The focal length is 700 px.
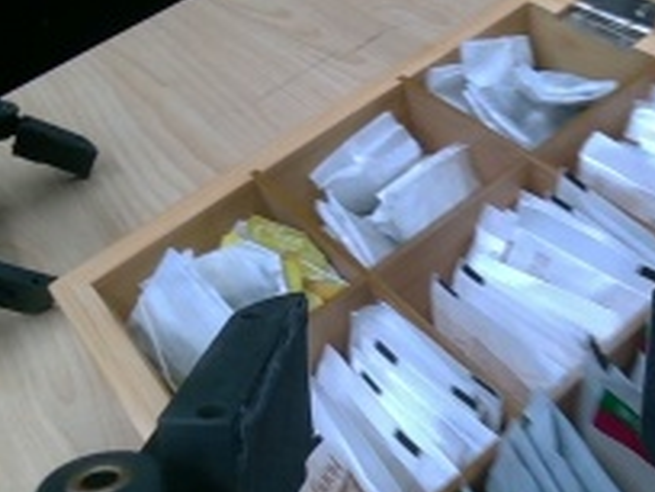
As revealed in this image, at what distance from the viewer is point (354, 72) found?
414 mm

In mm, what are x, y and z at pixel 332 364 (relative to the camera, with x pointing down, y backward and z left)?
(36, -212, -2)

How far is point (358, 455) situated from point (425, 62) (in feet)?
0.530

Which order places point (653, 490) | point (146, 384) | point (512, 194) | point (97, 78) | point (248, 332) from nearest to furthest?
point (248, 332) < point (653, 490) < point (146, 384) < point (512, 194) < point (97, 78)

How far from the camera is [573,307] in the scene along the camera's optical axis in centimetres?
18.9

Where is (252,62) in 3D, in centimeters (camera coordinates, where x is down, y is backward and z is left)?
(-11.2, -44.7, 4.4)

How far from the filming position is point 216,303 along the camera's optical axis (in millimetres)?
226

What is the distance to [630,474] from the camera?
0.161m

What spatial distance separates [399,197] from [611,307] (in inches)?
3.42

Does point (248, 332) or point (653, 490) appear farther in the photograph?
point (653, 490)

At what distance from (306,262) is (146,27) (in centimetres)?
33.7

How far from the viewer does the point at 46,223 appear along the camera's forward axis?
0.397 m

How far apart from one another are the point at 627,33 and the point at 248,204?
0.519ft

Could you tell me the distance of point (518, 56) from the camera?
28.7 cm

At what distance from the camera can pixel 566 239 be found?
0.663 ft

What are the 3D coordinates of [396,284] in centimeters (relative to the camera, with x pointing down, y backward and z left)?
(1.2, -21.7, -2.2)

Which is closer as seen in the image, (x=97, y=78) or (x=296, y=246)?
(x=296, y=246)

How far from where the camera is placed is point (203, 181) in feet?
1.264

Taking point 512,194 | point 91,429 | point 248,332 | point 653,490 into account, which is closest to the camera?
point 248,332

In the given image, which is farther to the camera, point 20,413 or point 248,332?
point 20,413

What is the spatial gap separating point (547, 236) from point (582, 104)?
68 millimetres

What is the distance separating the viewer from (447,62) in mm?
280

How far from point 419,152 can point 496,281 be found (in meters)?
0.084
